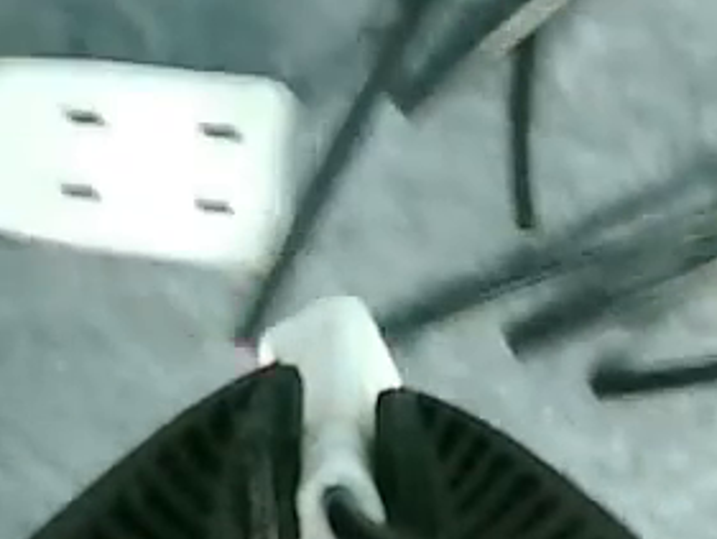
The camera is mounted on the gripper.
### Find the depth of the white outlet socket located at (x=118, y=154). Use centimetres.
19.5 centimetres

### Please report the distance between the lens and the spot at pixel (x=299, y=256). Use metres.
0.208 metres

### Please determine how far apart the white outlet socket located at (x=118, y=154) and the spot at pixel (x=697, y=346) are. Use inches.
4.3 inches

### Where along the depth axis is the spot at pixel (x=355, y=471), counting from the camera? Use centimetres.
11.9 centimetres

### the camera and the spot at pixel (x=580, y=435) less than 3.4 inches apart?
no

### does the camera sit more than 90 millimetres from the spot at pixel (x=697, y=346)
yes

